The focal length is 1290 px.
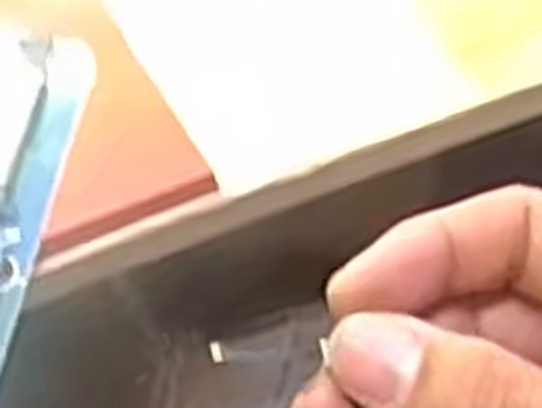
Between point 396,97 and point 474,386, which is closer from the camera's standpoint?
point 474,386

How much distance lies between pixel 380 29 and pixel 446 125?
0.041 m

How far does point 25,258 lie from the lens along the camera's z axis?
340mm

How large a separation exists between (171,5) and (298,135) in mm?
64

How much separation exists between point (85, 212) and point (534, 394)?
6.14 inches

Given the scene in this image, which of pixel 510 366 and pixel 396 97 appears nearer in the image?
pixel 510 366

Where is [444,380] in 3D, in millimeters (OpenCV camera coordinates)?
(32, 32, 242)

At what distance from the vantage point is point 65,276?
34.7 cm

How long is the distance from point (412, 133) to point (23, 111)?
0.381 ft

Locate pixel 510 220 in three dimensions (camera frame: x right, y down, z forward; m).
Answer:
(0.048, 0.003, 0.265)

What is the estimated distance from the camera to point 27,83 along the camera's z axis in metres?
0.369

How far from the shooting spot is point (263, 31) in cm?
40.9

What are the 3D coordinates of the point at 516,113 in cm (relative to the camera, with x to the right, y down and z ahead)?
(7.6, -2.8, 40.7)

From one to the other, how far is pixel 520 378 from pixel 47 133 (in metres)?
0.171

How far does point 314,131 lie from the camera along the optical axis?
38.6 cm

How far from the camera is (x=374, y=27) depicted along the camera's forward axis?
41.3cm

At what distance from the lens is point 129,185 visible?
361 mm

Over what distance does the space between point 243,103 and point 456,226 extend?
138 millimetres

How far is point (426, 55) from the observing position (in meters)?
0.407

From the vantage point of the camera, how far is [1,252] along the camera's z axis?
33.9 cm

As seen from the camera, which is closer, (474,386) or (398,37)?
(474,386)
